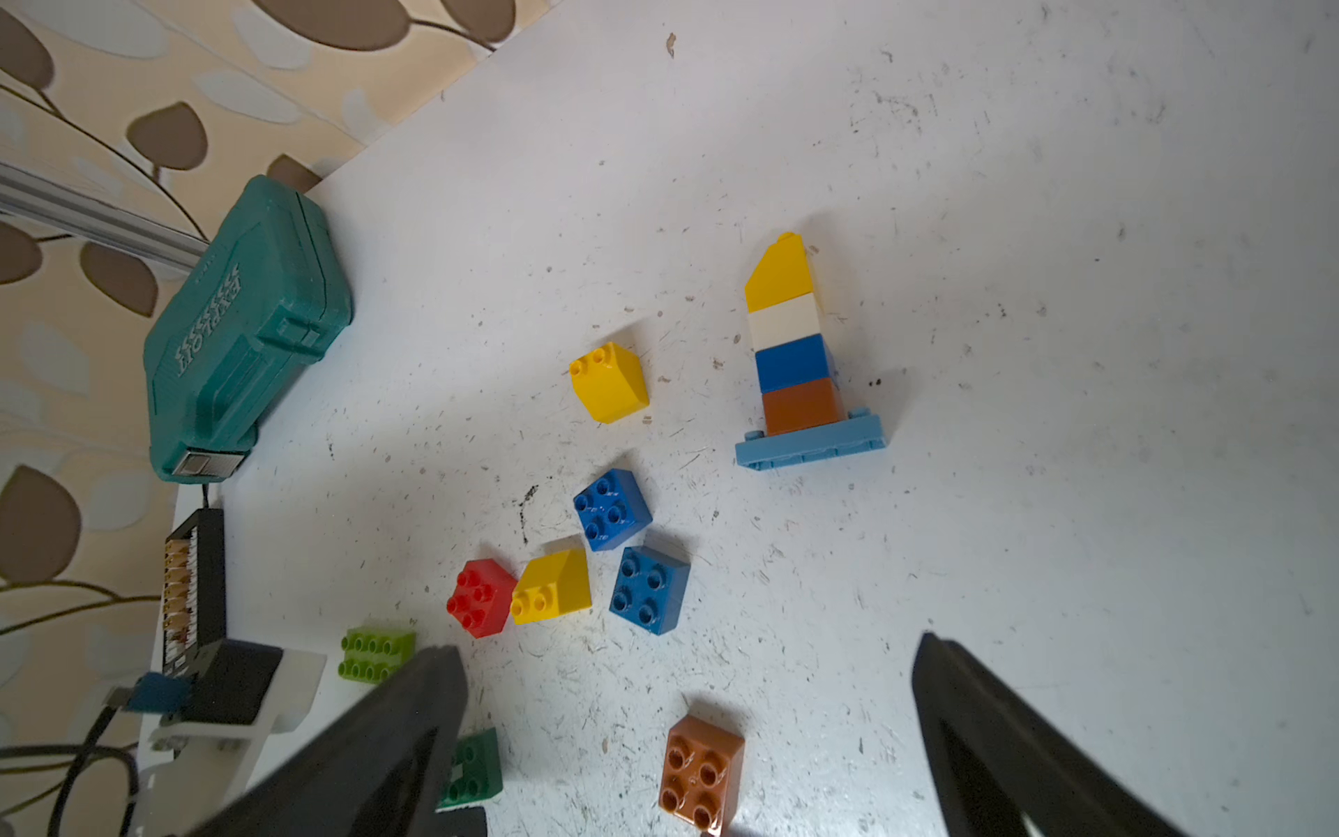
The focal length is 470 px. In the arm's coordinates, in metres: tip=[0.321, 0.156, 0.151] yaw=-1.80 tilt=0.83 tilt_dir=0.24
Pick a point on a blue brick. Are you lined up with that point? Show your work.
Blue brick: at (611, 507)
Where the gripper would land if lowered straight down: (818, 600)
Error right in the picture ~ -0.102 m
Error up in the picture ~ 0.041 m
Picture right, in the arm's axes = (cos(yaw), sin(yaw)) = (cos(-1.80), sin(-1.80)) = (-0.227, -0.974)
Picture up, in the arm's axes = (-sin(yaw), cos(yaw)) = (0.974, -0.227)
Move = error right * picture right + error up * picture up = -0.102 * (-0.227, -0.974) + 0.041 * (0.974, -0.227) = (0.063, 0.090) m
Goal = tip + move = (0.321, 0.156) + (0.063, 0.090) = (0.384, 0.246) m
Length of the move = sqrt(0.063**2 + 0.090**2) = 0.110 m
Lined up (within 0.02 m)? 0.110 >= 0.02, so no
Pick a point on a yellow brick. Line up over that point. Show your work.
Yellow brick: at (551, 594)
Where the gripper would land if lowered straight down: (818, 600)
Error right in the picture ~ -0.135 m
Error up in the picture ~ -0.002 m
Picture right, in the arm's axes = (cos(yaw), sin(yaw)) = (cos(-1.80), sin(-1.80)) = (-0.227, -0.974)
Picture up, in the arm's axes = (-sin(yaw), cos(yaw)) = (0.974, -0.227)
Move = error right * picture right + error up * picture up = -0.135 * (-0.227, -0.974) + (-0.002) * (0.974, -0.227) = (0.029, 0.132) m
Goal = tip + move = (0.321, 0.156) + (0.029, 0.132) = (0.350, 0.288) m
Length of the move = sqrt(0.029**2 + 0.132**2) = 0.135 m
Lined up before the move (within 0.02 m)? 0.135 >= 0.02, so no
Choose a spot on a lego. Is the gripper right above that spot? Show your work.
Lego: at (607, 373)
Where the gripper would land if lowered straight down: (818, 600)
Error right in the picture ~ -0.104 m
Error up in the picture ~ 0.110 m
Picture right, in the arm's axes = (cos(yaw), sin(yaw)) = (cos(-1.80), sin(-1.80)) = (-0.227, -0.974)
Picture up, in the arm's axes = (-sin(yaw), cos(yaw)) = (0.974, -0.227)
Move = error right * picture right + error up * picture up = -0.104 * (-0.227, -0.974) + 0.110 * (0.974, -0.227) = (0.131, 0.076) m
Goal = tip + move = (0.321, 0.156) + (0.131, 0.076) = (0.452, 0.232) m
Length of the move = sqrt(0.131**2 + 0.076**2) = 0.151 m
Lined up (within 0.02 m)? 0.151 >= 0.02, so no
